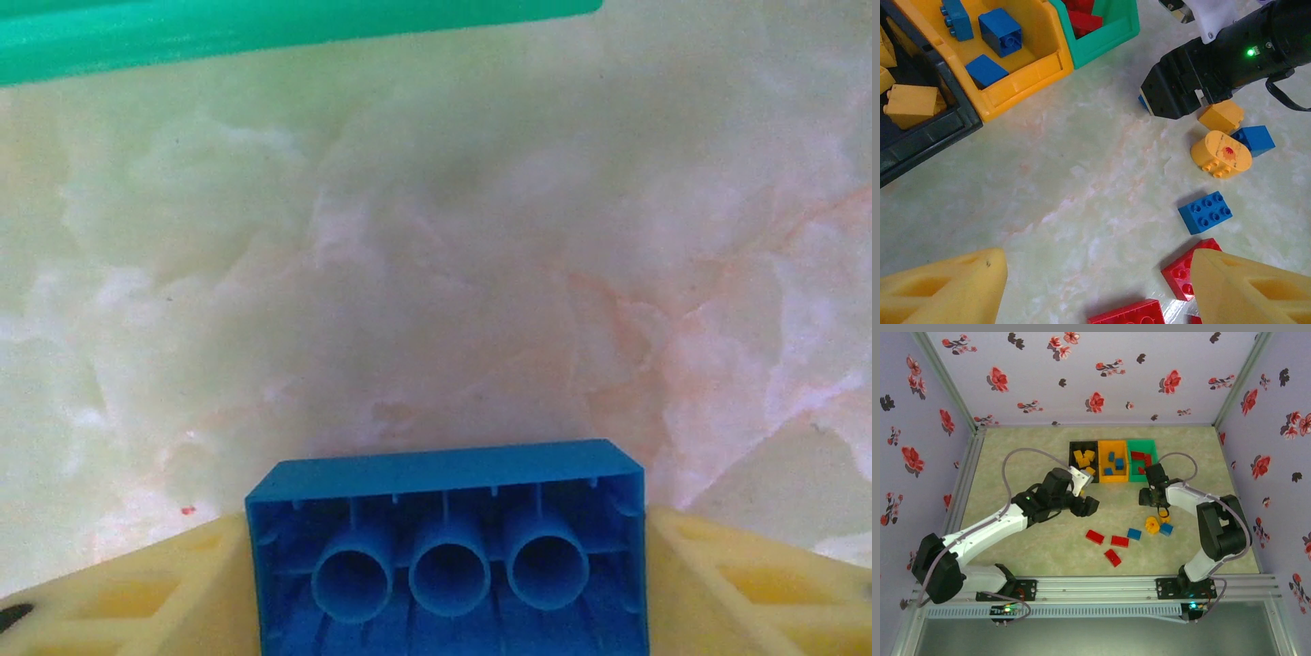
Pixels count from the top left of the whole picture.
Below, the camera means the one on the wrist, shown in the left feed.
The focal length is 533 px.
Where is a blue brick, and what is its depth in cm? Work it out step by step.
Location: (447, 554)
Endpoints: (253, 556), (643, 546)
Size in pixels = √((643 - 253)² + (556 - 546)²) = 390 px
Physical size ≈ 6.4 cm
Distance from the camera = focal length × physical size / size in pixels = 533 × 6.4 / 390 = 8.7 cm
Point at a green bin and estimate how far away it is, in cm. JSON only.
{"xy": [272, 34], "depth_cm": 7.6}
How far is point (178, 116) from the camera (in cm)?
10.5
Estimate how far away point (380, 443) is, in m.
0.108
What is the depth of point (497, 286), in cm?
10.6
